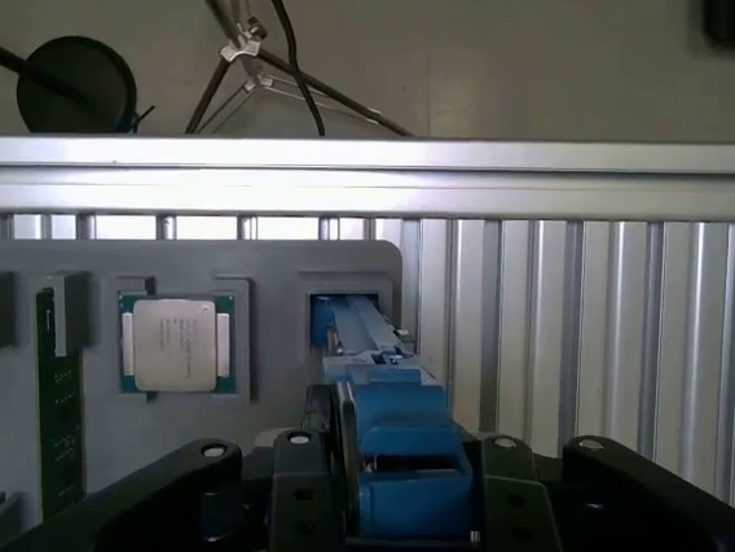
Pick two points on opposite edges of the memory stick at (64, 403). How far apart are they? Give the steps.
True size ≈ 2.0 cm
Edge pixels: (37, 404), (80, 403)
Size in the image = √((80 − 37)² + (404 − 403)²) = 43 px
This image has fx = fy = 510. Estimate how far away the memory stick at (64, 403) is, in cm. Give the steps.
Distance = focal length × true size ÷ size in the image = 510 × 2.0 ÷ 43 = 23.7 cm
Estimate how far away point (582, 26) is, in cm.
107.1
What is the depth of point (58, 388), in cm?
23.1
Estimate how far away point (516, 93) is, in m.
1.065
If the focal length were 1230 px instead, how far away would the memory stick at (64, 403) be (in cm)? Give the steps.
Distance = focal length × true size ÷ size in the image = 1230 × 2.0 ÷ 43 = 57.2 cm
